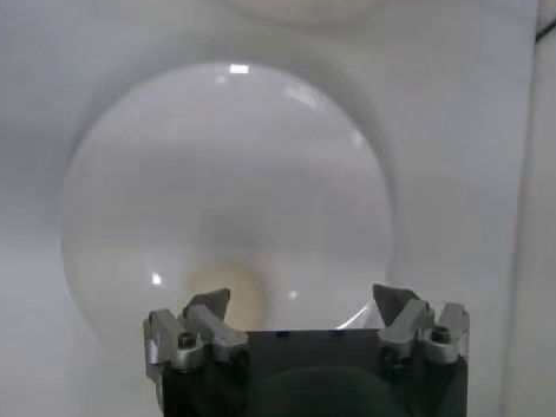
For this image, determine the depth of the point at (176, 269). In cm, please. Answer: 38.5
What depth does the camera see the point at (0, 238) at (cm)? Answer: 37.0
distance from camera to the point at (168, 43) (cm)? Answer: 39.1
